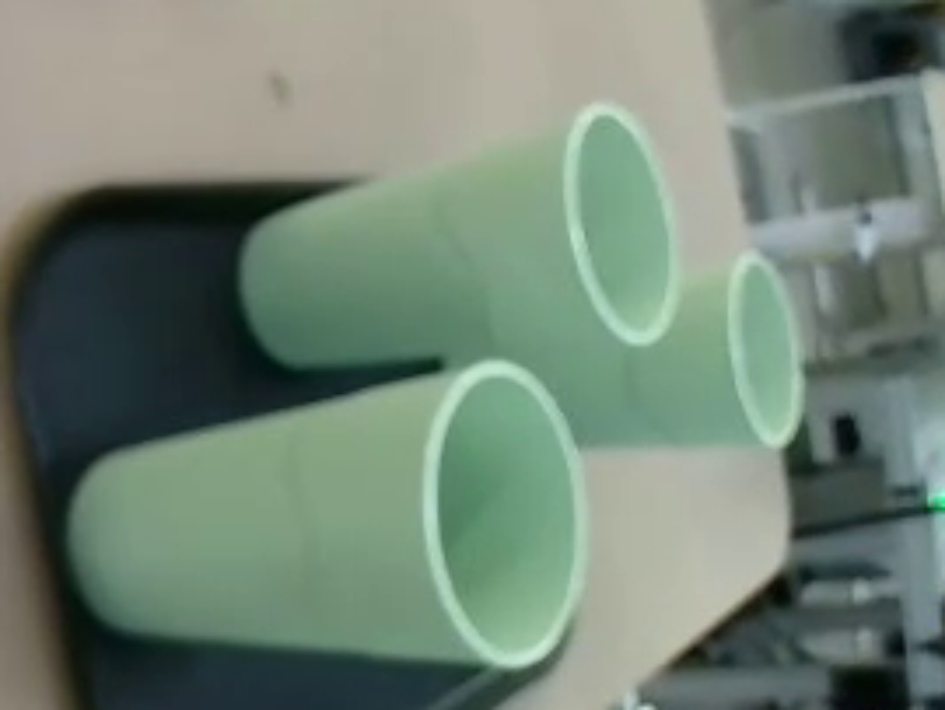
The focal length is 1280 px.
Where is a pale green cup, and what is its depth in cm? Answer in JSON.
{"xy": [404, 519], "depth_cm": 33.7}
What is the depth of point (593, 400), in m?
0.574
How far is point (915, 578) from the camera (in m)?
2.157
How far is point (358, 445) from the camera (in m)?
0.355
